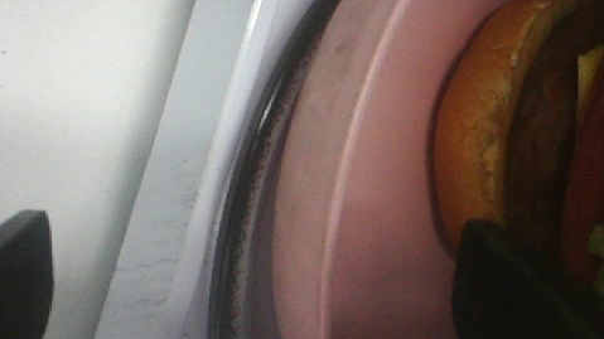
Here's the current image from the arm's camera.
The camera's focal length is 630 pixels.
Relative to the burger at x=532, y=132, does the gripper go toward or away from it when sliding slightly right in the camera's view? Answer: Toward
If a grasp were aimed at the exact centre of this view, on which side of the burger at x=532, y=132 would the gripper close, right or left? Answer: Left
